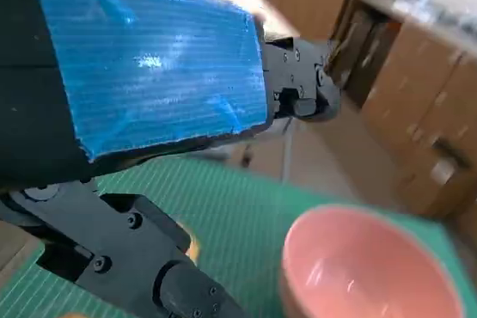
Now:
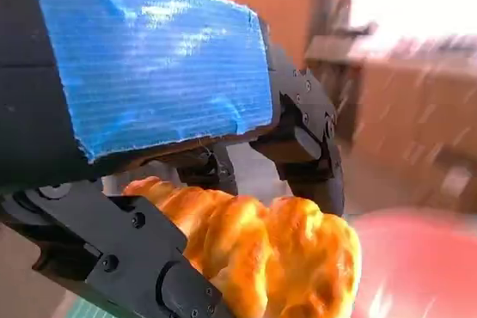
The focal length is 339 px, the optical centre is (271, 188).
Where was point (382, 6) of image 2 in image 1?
out of view
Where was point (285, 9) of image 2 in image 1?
out of view
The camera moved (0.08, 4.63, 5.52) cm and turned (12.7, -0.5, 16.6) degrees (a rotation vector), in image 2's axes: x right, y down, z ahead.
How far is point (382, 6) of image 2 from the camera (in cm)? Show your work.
Match in image 1: out of view, so can't triangulate
Depth by eye ≈ 206.5 cm
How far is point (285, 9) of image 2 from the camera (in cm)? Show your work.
Match in image 1: out of view, so can't triangulate
Depth by eye ≈ 228.1 cm
